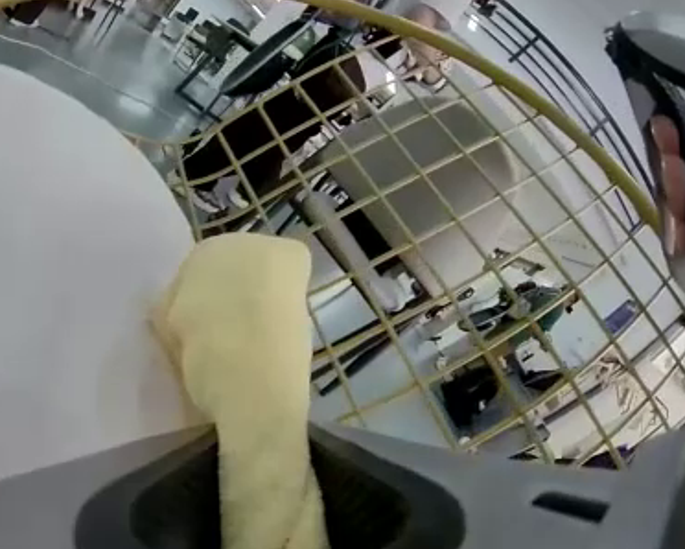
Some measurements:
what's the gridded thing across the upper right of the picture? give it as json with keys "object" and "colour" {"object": "wire basket", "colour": "yellow"}
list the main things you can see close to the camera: pale yellow cloth, yellow wire grid, smooth white rounded surface, grey and black gripper
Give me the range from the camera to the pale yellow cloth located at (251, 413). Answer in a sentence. The pale yellow cloth located at (251, 413) has a depth from the camera of 8.3 centimeters.
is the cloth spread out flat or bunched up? bunched up
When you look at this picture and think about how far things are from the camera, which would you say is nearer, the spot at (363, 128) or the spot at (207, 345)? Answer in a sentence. Checking the spot at (363, 128) against the spot at (207, 345), the one with less depth is the spot at (207, 345).
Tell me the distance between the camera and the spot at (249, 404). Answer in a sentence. The spot at (249, 404) appears at a camera distance of 8.4 centimeters.
